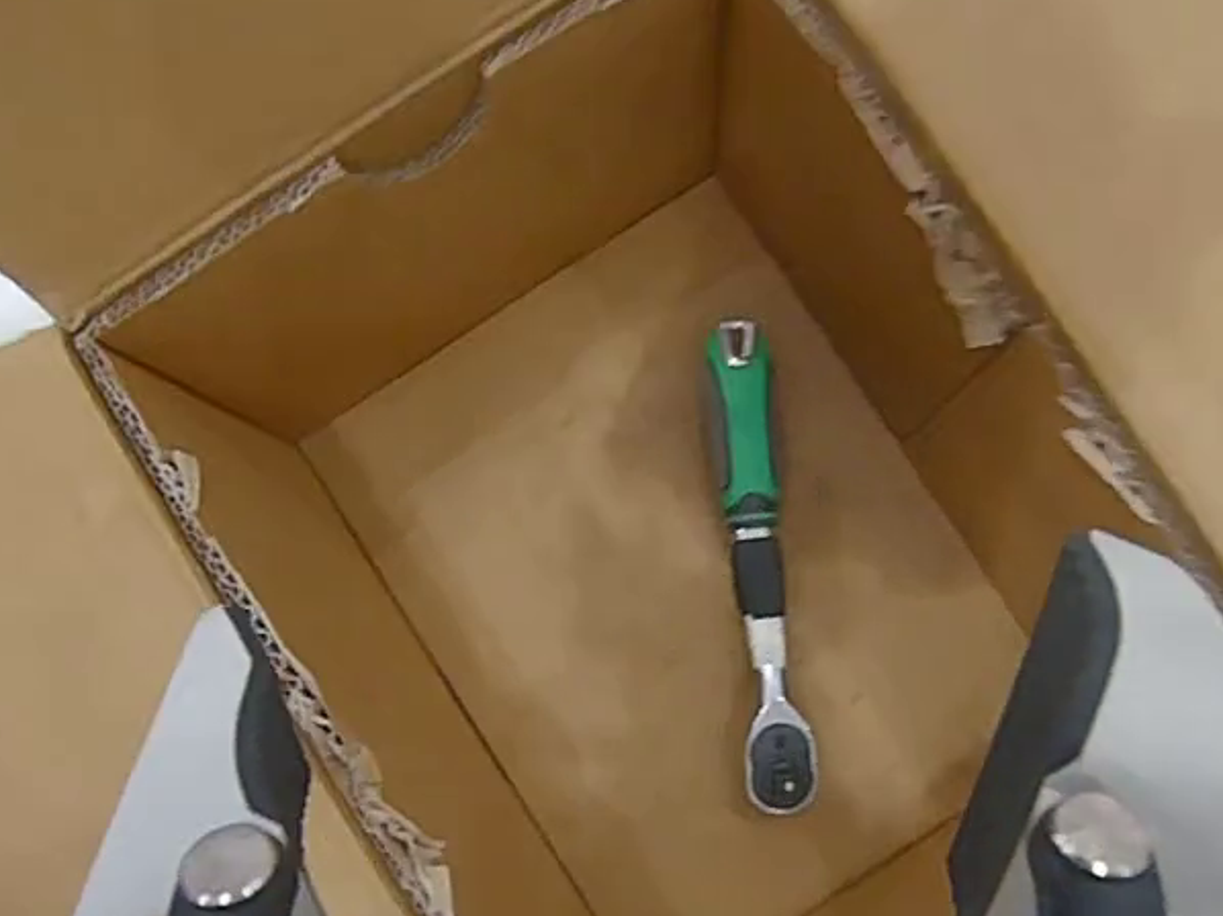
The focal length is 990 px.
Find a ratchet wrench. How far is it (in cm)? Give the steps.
Pixel: (755, 567)
Opposite edges: (740, 320), (785, 815)
Size in pixels = sqrt((785 - 740)^2 + (815 - 320)^2) = 497 px
Real size: about 20.4 cm
Depth = focal length * real size / size in pixels = 990 * 20.4 / 497 = 40.6 cm
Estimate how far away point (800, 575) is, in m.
0.43
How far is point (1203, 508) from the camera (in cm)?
25.8
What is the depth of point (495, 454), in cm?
43.6
